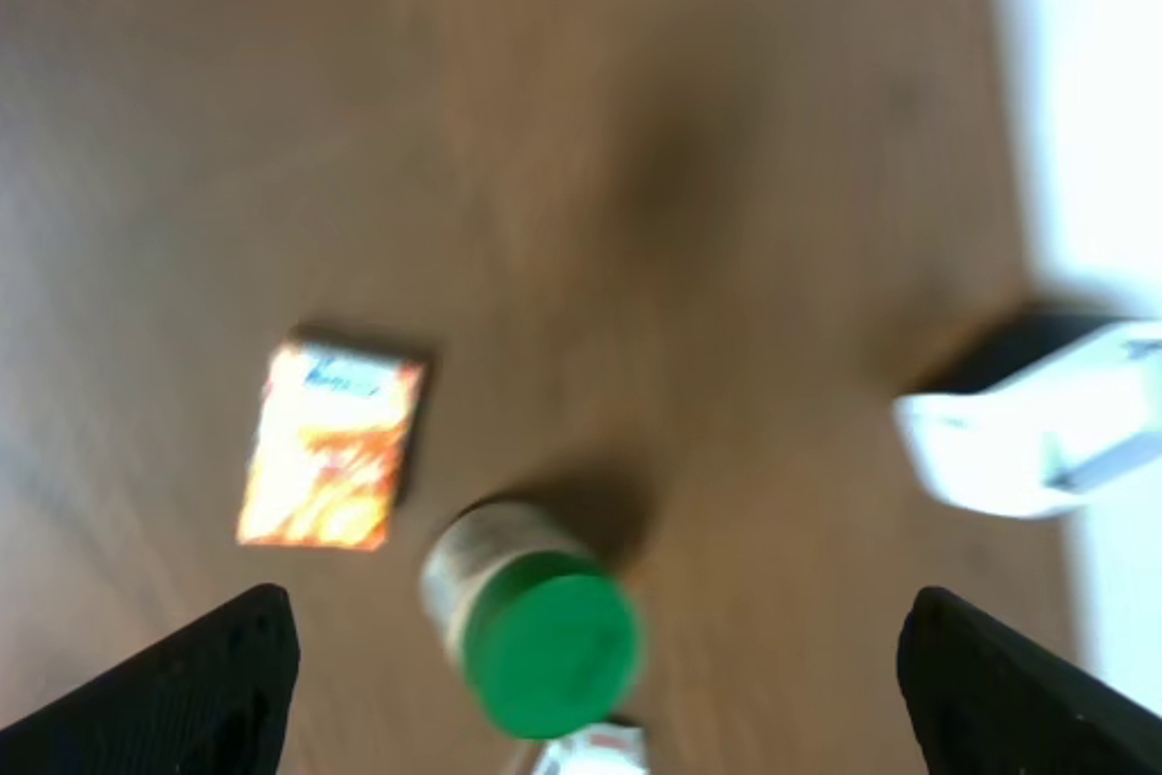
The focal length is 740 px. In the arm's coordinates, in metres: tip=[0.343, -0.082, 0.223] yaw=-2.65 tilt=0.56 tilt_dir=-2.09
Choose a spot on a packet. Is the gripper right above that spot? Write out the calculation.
Packet: pixel (333, 441)
Going straight down, the gripper lands at: (327, 365)
Gap right in the picture: about 0.000 m
Gap up in the picture: about -0.031 m
Picture right, in the arm's axes = (cos(yaw), sin(yaw)) = (cos(-2.65), sin(-2.65)) = (-0.882, -0.472)
Picture up, in the arm's axes = (-sin(yaw), cos(yaw)) = (0.472, -0.882)
Move = gap right * picture right + gap up * picture up = 0.000 * (-0.882, -0.472) + (-0.031) * (0.472, -0.882) = (-0.015, 0.027) m
Goal = tip + move = (0.343, -0.082) + (-0.015, 0.027) = (0.328, -0.055) m
Length of the move = sqrt((-0.015)^2 + 0.027^2) = 0.031 m
Lined up (within 0.02 m)? 0.031 >= 0.02, so no
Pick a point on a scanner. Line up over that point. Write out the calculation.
Scanner: pixel (1054, 421)
Going straight down, the gripper lands at: (327, 365)
Gap right in the picture: about 0.362 m
Gap up in the picture: about -0.044 m
Picture right, in the arm's axes = (cos(yaw), sin(yaw)) = (cos(-2.65), sin(-2.65)) = (-0.882, -0.472)
Picture up, in the arm's axes = (-sin(yaw), cos(yaw)) = (0.472, -0.882)
Move = gap right * picture right + gap up * picture up = 0.362 * (-0.882, -0.472) + (-0.044) * (0.472, -0.882) = (-0.340, -0.132) m
Goal = tip + move = (0.343, -0.082) + (-0.340, -0.132) = (0.003, -0.214) m
Length of the move = sqrt((-0.340)^2 + (-0.132)^2) = 0.365 m
Lined up before moving (within 0.02 m)? 0.365 >= 0.02, so no
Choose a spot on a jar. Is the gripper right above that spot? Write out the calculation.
Jar: pixel (532, 629)
Going straight down, the gripper lands at: (327, 365)
Gap right in the picture: about 0.057 m
Gap up in the picture: about -0.089 m
Picture right, in the arm's axes = (cos(yaw), sin(yaw)) = (cos(-2.65), sin(-2.65)) = (-0.882, -0.472)
Picture up, in the arm's axes = (-sin(yaw), cos(yaw)) = (0.472, -0.882)
Move = gap right * picture right + gap up * picture up = 0.057 * (-0.882, -0.472) + (-0.089) * (0.472, -0.882) = (-0.092, 0.052) m
Goal = tip + move = (0.343, -0.082) + (-0.092, 0.052) = (0.251, -0.030) m
Length of the move = sqrt((-0.092)^2 + 0.052^2) = 0.106 m
Lined up (within 0.02 m)? 0.106 >= 0.02, so no
